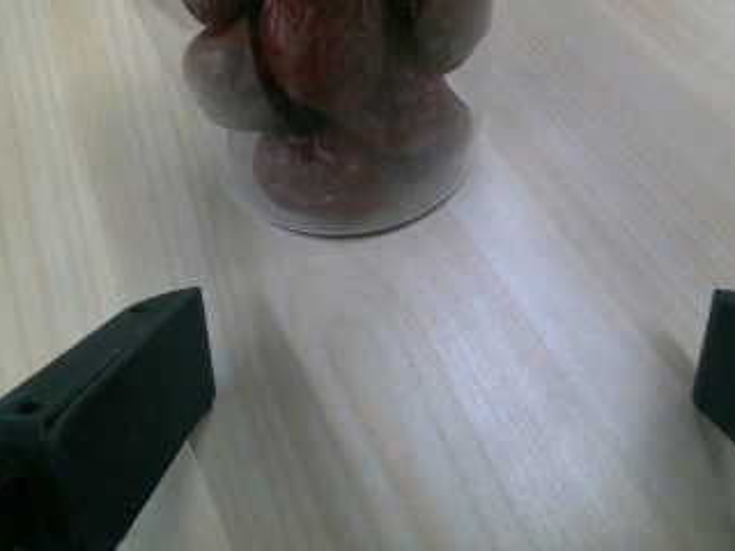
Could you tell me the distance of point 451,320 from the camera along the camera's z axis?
10.2 cm

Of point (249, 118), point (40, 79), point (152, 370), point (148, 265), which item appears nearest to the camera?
point (152, 370)

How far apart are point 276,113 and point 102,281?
0.183ft

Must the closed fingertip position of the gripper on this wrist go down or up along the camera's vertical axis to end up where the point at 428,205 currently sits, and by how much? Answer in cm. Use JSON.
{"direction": "up", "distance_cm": 2.2}

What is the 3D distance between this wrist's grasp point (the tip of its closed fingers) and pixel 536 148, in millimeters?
46

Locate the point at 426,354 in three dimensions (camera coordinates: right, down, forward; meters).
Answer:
(0.012, 0.016, 0.099)

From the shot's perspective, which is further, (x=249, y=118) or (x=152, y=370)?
(x=249, y=118)

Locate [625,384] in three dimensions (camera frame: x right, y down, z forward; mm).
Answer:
(50, 21, 93)

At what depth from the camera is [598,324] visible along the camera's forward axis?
9.9 cm

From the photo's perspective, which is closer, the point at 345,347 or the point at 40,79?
the point at 345,347

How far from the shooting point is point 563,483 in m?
0.086

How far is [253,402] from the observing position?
0.318 ft

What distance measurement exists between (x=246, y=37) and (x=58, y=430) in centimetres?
5.4

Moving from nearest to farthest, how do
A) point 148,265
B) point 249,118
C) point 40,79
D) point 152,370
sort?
point 152,370
point 249,118
point 148,265
point 40,79

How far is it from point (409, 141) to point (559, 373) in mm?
53

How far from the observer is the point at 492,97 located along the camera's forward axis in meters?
0.129

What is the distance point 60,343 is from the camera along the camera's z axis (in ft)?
0.347

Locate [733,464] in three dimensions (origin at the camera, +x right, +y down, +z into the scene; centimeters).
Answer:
(6.6, 3.4, 8.5)

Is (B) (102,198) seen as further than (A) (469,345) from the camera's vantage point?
Yes

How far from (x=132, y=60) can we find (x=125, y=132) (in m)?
0.027

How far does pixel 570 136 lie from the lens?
0.122 meters

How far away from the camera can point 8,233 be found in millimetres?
120

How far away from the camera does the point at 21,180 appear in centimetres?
12.7

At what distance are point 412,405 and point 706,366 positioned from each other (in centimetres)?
5.1

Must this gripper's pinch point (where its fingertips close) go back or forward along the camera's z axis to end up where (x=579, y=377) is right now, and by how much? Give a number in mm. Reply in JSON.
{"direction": "back", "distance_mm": 17}

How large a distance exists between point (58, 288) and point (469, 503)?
95mm

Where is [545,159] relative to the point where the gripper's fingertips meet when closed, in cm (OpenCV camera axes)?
(2.6, -3.5, 0.8)
